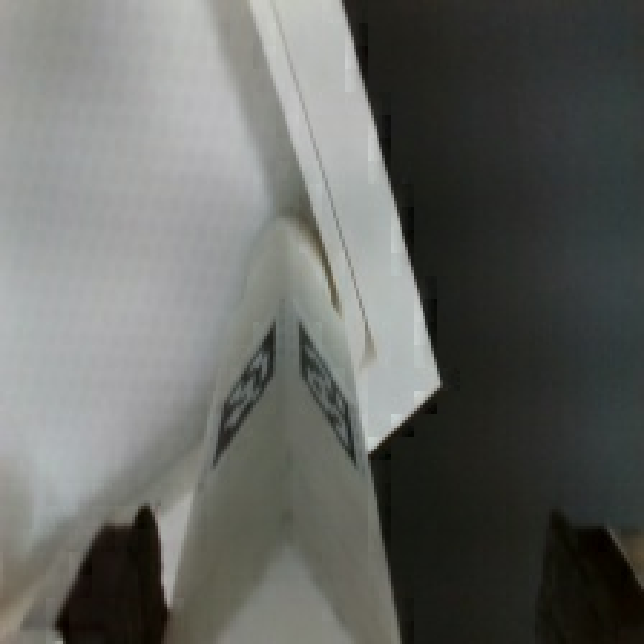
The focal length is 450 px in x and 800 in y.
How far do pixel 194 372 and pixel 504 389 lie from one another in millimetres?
148

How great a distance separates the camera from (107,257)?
0.191 m

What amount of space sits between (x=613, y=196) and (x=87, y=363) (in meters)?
0.241

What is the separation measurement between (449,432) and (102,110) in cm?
17.5

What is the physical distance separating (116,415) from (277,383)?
13.3cm

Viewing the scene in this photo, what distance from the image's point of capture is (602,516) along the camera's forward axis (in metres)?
0.245

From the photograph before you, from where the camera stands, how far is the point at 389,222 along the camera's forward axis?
6.84 inches

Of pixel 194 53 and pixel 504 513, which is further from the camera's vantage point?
pixel 504 513

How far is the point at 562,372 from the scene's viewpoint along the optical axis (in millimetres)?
226

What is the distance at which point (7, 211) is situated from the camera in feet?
0.599

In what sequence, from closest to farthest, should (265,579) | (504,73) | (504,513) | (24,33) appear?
(265,579) < (24,33) < (504,73) < (504,513)

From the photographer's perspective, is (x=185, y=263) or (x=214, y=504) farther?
(x=185, y=263)

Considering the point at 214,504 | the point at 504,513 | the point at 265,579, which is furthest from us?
the point at 504,513

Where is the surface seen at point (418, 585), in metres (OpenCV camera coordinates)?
(0.049, 0.080, 0.241)

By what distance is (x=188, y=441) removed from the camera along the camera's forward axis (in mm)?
208

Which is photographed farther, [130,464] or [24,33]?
[130,464]

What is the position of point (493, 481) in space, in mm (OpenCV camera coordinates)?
(85, 48, 233)

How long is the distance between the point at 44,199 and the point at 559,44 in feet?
0.713

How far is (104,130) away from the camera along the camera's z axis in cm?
18.1

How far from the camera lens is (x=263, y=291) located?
0.148 metres

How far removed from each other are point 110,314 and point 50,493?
0.189 feet

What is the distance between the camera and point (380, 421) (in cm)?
18.9

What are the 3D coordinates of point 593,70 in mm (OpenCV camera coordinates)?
(117, -61, 199)
